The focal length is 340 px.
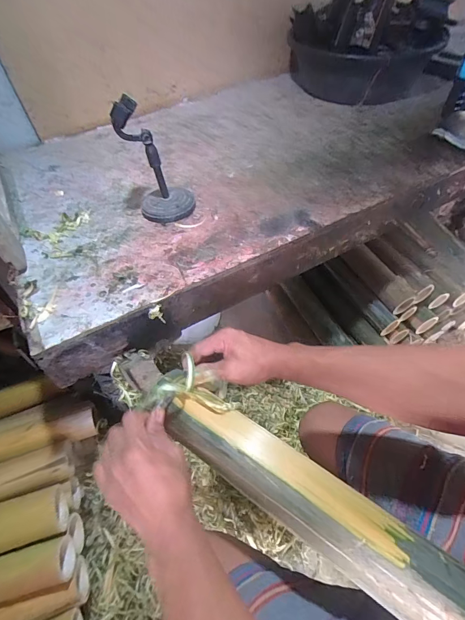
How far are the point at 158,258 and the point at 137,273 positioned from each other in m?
0.047

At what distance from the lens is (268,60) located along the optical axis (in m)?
1.080

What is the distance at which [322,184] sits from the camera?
2.396 ft

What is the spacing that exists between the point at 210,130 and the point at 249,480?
85.4cm

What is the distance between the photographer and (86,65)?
840 millimetres

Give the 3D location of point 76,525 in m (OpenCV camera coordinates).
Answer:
(-0.311, 0.430, 0.671)

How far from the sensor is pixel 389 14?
89.8 cm

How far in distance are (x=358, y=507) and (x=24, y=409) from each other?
81.4 cm

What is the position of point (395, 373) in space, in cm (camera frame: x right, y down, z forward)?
(17.2, 6.7, 35.6)

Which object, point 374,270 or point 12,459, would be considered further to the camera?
point 374,270

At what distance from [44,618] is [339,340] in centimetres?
86.6

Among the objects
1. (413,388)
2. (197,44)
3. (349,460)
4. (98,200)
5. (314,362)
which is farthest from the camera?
(197,44)

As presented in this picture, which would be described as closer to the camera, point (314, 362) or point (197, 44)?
point (314, 362)

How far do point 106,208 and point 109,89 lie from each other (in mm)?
430

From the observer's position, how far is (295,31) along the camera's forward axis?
0.867 m

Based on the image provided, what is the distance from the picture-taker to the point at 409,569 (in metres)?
0.299

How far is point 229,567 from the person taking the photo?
43.1 centimetres

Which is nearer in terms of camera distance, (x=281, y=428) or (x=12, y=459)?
(x=12, y=459)

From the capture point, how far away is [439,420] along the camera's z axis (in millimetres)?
329

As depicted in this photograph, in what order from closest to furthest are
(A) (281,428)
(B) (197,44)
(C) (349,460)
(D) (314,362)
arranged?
(D) (314,362) < (C) (349,460) < (A) (281,428) < (B) (197,44)

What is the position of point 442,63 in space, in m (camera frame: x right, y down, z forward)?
(0.764, -0.898, 1.227)

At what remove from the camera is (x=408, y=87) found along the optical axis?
1.030 m

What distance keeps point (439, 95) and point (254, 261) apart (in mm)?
985
